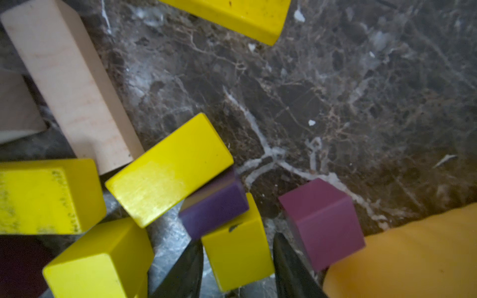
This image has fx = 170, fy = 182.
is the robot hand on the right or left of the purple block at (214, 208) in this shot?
right
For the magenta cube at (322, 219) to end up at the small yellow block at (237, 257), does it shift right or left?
left
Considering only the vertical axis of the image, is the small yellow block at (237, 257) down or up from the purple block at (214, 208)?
down
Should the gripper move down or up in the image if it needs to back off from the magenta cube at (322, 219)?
down
